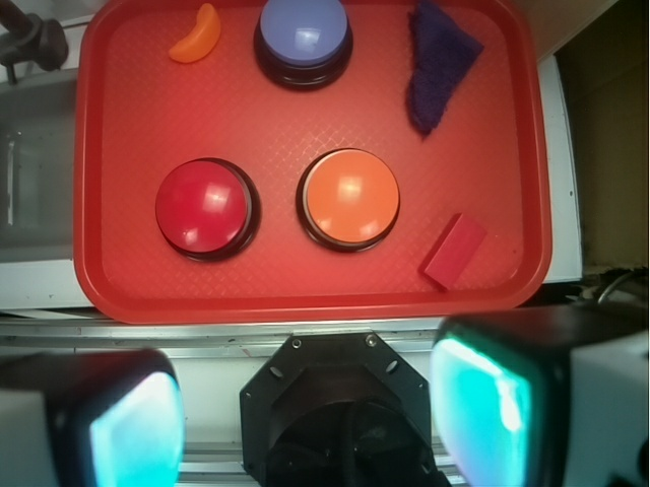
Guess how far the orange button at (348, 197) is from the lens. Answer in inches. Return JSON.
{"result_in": 10.3}

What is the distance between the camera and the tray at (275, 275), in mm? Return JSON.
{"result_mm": 292}

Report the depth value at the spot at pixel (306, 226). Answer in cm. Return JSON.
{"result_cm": 27.6}

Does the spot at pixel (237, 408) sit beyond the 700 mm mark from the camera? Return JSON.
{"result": false}

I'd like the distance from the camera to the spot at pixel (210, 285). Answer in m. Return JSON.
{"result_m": 0.291}

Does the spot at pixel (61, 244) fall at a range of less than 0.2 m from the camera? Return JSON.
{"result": false}

